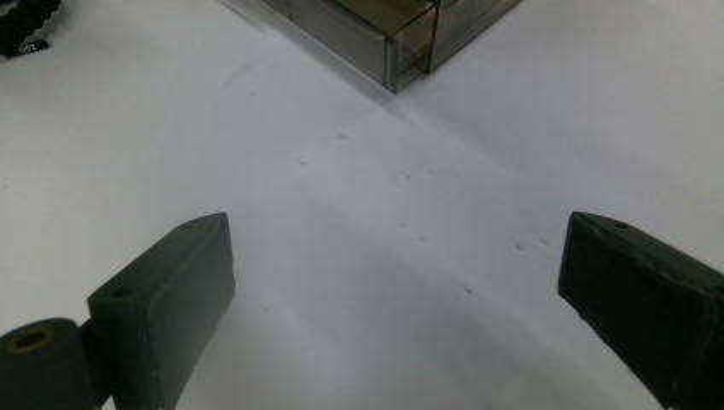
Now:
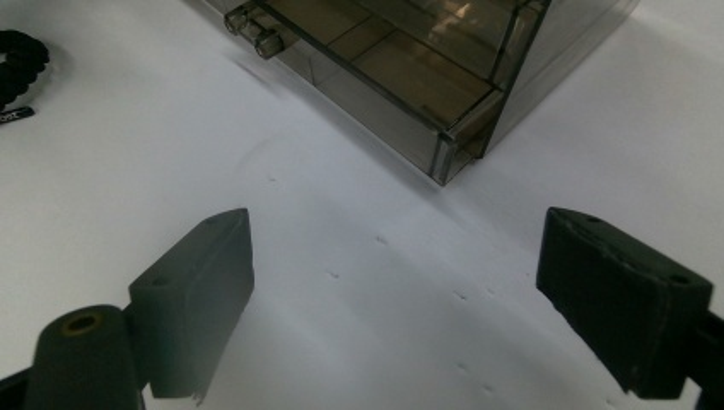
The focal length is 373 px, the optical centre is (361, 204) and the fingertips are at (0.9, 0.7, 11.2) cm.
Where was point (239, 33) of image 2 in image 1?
out of view
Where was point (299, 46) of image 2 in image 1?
out of view
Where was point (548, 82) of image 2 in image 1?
[487, 9]
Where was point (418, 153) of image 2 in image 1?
[373, 64]
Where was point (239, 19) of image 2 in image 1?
out of view
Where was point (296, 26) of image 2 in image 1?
out of view
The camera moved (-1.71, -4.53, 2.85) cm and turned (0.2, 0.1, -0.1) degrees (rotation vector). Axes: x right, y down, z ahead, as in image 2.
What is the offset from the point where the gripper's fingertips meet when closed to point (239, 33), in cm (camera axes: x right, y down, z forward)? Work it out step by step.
In image 1: out of view, so can't triangulate
Depth ~ 17.7 cm
Right of the camera = (x - centre x) * depth / focal length = (239 - 361) * 17.7 / 373 = -5.8 cm
Down from the camera = (y - centre y) * depth / focal length = (33 - 204) * 17.7 / 373 = -8.1 cm
Offset = (right, down, depth) - fingertips = (-5.8, -8.1, 17.7) - (0.9, 0.7, 11.2) = (-6.7, -8.8, 6.5) cm
Between the fingers? no
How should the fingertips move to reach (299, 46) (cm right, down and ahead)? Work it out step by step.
In image 1: out of view, so can't triangulate
Depth ~ 17.6 cm
Right of the camera = (x - centre x) * depth / focal length = (299 - 361) * 17.6 / 373 = -2.9 cm
Down from the camera = (y - centre y) * depth / focal length = (46 - 204) * 17.6 / 373 = -7.5 cm
Offset = (right, down, depth) - fingertips = (-2.9, -7.5, 17.6) - (0.9, 0.7, 11.2) = (-3.8, -8.2, 6.4) cm
Between the fingers? no
